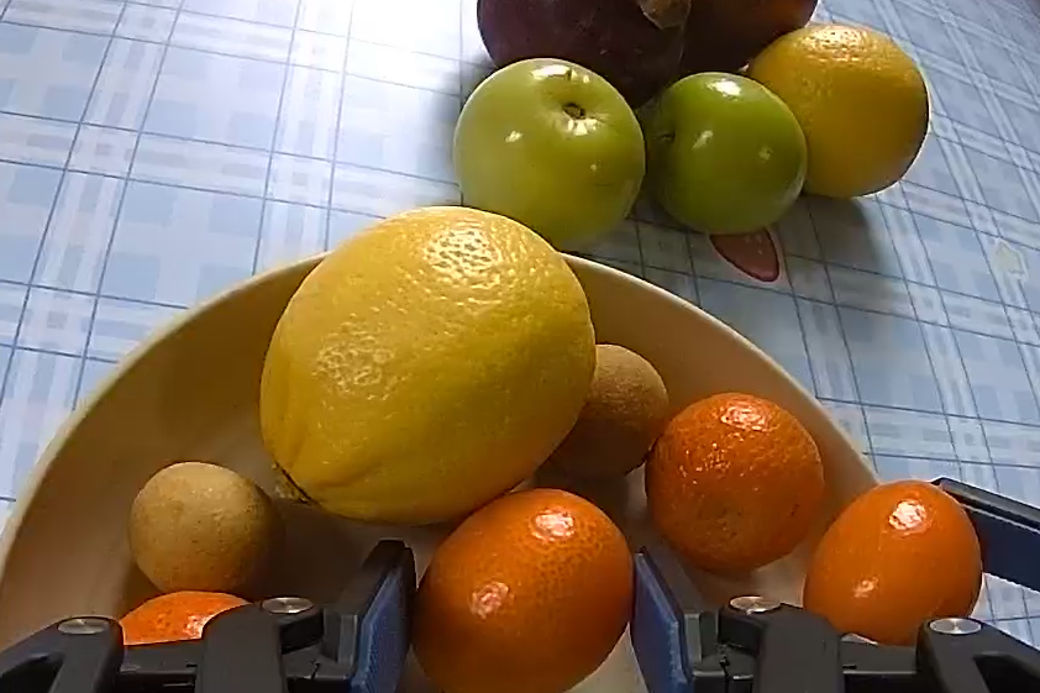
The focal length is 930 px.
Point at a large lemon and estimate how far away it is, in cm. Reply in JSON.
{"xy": [429, 363], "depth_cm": 14.5}
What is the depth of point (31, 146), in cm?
20.2
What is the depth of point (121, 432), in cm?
15.3
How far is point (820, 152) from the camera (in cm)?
26.2
